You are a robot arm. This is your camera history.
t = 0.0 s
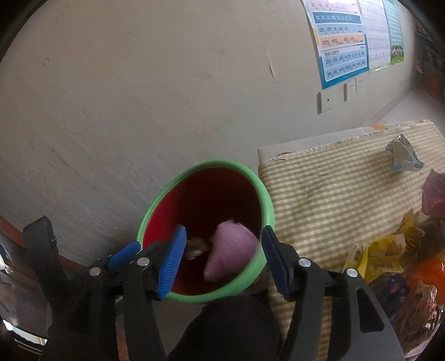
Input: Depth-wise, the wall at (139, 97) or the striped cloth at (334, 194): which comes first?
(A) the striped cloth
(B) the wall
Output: (A)
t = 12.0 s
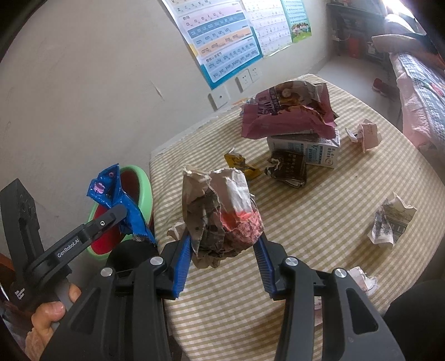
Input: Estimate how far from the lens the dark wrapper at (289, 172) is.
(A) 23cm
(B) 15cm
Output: (A)
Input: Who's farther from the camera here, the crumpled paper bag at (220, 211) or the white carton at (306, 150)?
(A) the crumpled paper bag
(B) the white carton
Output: (B)
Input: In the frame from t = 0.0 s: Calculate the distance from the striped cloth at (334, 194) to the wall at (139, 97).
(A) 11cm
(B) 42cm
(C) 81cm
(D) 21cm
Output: (B)
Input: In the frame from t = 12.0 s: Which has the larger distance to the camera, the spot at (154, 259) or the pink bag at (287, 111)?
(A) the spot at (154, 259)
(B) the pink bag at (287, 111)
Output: (B)
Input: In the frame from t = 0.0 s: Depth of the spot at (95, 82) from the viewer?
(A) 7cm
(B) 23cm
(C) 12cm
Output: (B)
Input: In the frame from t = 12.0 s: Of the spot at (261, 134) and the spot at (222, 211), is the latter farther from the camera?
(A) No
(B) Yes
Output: (A)
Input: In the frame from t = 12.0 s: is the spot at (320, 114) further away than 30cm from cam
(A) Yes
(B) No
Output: (B)
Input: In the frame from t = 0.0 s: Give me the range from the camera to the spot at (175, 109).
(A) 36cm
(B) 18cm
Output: (A)
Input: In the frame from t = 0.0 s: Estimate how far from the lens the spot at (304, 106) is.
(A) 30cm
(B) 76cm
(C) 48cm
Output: (C)
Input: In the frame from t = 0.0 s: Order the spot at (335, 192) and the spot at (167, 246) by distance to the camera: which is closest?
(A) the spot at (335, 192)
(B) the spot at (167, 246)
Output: (B)
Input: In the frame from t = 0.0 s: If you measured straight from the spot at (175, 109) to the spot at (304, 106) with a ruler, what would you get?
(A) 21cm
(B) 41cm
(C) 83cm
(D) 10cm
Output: (B)
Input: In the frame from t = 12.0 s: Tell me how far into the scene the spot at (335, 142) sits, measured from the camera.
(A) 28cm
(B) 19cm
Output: (B)
